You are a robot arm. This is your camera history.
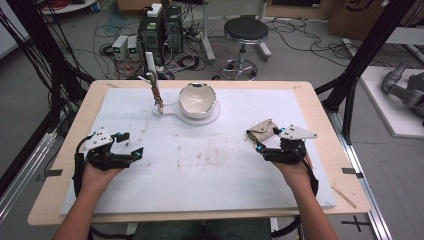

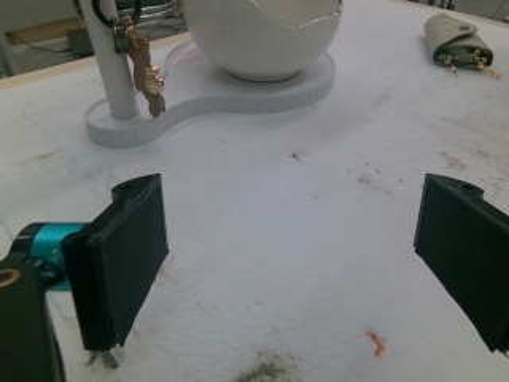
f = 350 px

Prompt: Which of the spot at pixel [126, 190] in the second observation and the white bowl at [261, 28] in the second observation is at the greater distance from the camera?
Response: the white bowl at [261, 28] in the second observation

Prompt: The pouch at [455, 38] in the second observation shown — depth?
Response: 15.5 in

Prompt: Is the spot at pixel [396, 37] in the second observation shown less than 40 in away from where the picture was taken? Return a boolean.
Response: true

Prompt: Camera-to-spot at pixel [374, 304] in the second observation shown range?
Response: 6.4 in

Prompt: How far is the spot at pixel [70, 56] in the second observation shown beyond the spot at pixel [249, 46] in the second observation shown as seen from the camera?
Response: 65.9 in

